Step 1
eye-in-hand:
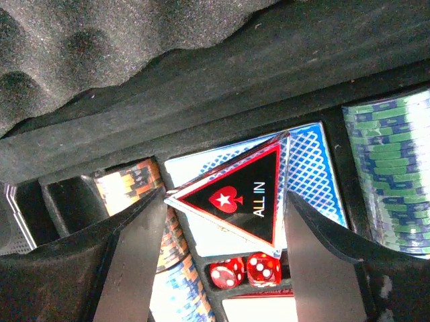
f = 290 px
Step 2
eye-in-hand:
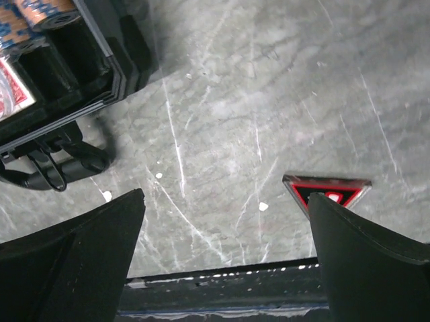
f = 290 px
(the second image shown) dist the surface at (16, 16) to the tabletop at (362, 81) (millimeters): 244
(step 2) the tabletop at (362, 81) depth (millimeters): 192
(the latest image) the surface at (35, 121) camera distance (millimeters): 248
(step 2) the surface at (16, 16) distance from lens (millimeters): 211
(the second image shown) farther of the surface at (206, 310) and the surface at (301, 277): surface at (206, 310)
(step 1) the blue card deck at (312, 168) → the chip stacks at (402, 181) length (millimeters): 41
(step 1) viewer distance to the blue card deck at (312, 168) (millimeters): 143
